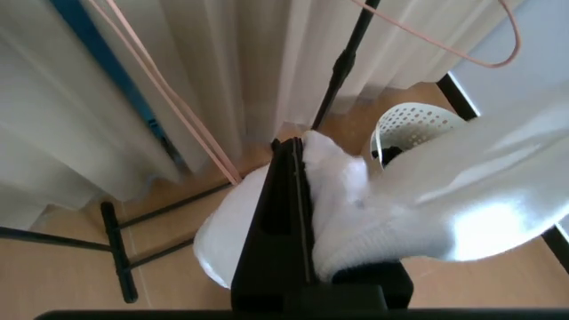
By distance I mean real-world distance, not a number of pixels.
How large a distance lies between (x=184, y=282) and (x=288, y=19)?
39.23 inches

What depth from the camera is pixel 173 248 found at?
1154 mm

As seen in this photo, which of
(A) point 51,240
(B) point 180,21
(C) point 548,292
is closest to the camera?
(B) point 180,21

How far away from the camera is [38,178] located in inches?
34.09

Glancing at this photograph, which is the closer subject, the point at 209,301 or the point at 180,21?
the point at 180,21

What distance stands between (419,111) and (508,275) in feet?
2.71

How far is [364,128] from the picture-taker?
1.43 meters

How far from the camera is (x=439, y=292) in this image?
119.1 cm

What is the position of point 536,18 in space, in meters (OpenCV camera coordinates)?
(0.935, -0.515, 1.053)

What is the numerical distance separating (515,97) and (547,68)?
0.16m

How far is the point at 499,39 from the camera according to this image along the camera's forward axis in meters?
1.20

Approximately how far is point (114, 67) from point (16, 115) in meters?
0.21

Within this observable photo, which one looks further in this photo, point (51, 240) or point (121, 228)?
point (121, 228)

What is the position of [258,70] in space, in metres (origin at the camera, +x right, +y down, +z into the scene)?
(-0.065, -0.262, 0.857)

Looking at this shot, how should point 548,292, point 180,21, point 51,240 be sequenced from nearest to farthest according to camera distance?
point 180,21 < point 51,240 < point 548,292

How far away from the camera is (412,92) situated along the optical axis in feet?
5.03

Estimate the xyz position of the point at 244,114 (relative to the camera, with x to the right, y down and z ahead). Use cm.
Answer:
(-13.9, -17.5, 112.4)

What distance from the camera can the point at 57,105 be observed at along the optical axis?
25.91 inches

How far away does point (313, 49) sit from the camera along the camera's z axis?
0.90 meters

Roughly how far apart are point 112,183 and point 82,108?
38.0 centimetres

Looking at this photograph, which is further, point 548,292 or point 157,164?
point 548,292

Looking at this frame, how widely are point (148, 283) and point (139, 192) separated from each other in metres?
0.36

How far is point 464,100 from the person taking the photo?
4.739 ft
